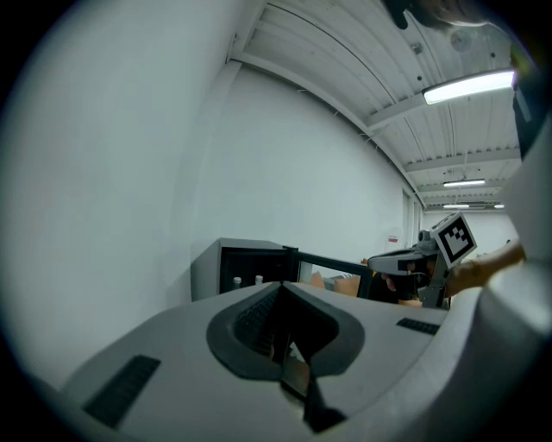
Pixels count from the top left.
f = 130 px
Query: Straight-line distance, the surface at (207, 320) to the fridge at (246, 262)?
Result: 63.0 cm
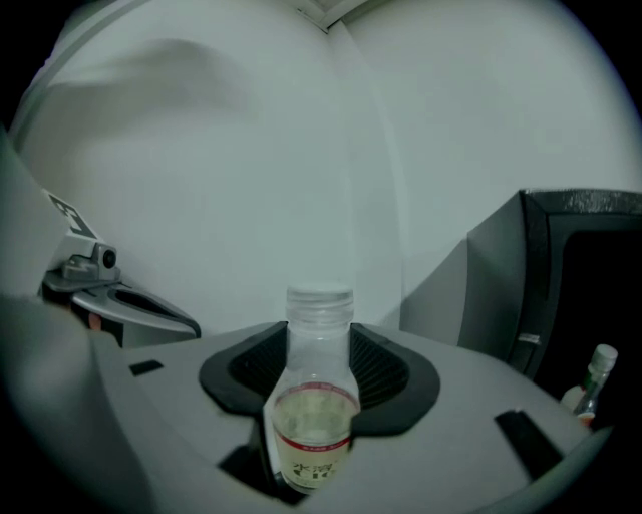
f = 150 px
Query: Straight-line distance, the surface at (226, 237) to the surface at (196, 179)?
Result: 12.2 cm
